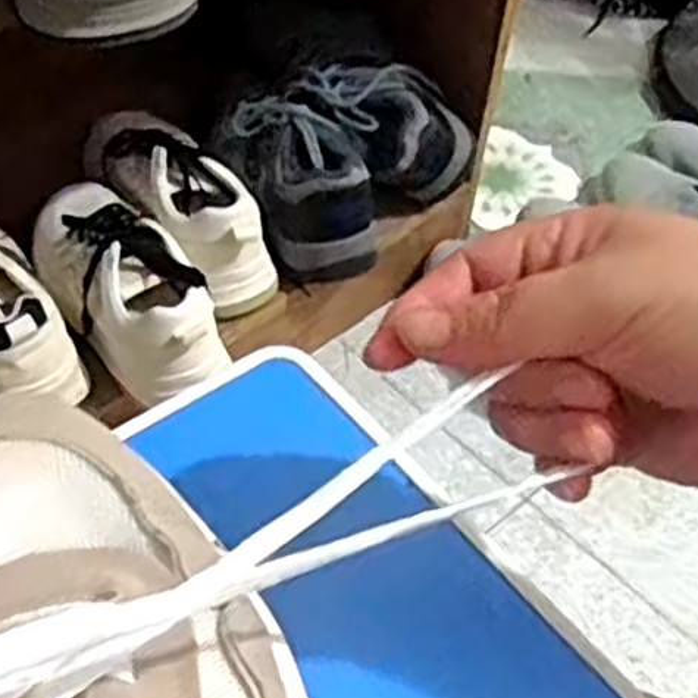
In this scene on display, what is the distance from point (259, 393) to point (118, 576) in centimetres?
13.5

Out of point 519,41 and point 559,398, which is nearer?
point 559,398

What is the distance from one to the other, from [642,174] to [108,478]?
3.058 ft

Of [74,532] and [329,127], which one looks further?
[329,127]

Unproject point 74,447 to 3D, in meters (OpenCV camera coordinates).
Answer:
(-0.081, 0.029, 0.293)

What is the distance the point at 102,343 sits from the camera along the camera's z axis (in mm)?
787

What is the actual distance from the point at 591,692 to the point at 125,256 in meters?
0.558

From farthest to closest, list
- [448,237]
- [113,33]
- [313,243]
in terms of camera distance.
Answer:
[448,237] → [313,243] → [113,33]

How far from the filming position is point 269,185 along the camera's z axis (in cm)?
85.6

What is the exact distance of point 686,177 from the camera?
1.082 metres

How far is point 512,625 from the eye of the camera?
0.330 metres

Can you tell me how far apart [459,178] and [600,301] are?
2.402 ft

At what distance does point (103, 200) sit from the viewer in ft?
2.819

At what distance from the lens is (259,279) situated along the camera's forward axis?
0.841 m

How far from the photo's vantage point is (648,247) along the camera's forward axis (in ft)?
0.836

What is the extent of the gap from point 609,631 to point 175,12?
58.3 cm

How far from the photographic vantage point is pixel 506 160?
1210mm

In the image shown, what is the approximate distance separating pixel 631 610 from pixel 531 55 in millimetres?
789

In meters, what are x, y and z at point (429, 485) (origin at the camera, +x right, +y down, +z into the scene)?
(0.029, 0.049, 0.361)

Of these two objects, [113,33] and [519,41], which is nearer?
[113,33]

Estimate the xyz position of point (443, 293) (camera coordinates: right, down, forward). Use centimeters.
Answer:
(2.6, -1.5, 28.3)

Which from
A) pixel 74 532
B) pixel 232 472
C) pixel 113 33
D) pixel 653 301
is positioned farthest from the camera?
pixel 113 33

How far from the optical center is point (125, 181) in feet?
2.865
